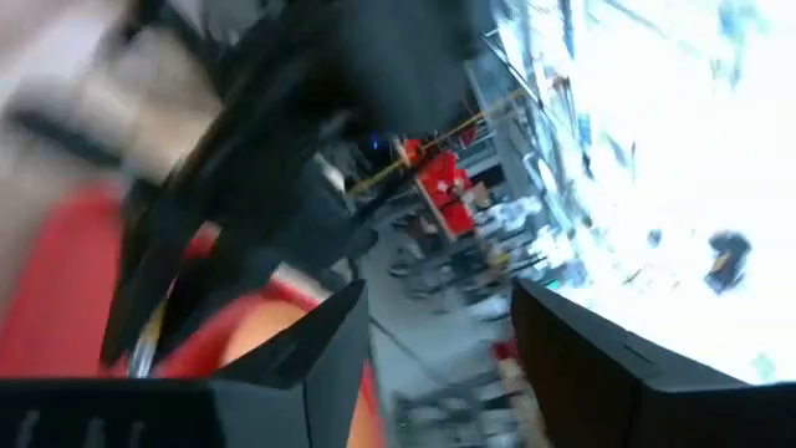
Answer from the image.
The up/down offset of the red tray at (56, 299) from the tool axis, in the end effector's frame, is 8.0 cm down.
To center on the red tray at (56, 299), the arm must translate left.
